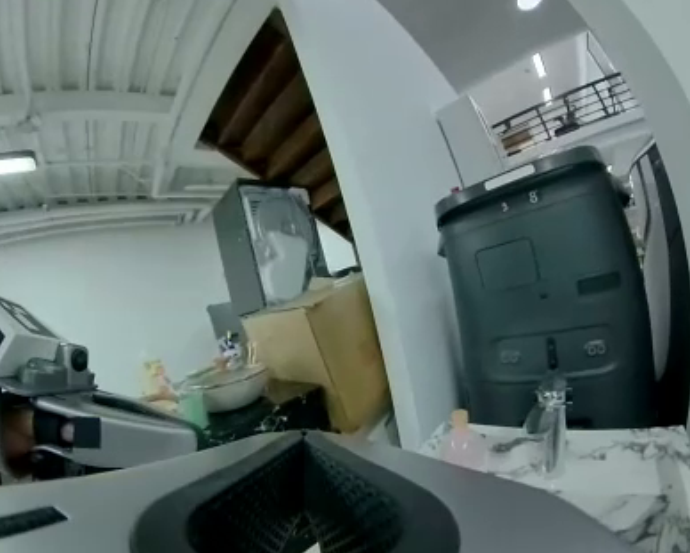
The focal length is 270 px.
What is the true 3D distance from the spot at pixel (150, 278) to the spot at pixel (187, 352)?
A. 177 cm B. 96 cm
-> B
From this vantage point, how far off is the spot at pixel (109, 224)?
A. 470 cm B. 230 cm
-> B
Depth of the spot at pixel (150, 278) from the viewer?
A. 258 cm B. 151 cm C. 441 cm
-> A
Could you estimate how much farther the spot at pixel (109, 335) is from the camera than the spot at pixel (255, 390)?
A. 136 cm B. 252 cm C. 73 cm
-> A
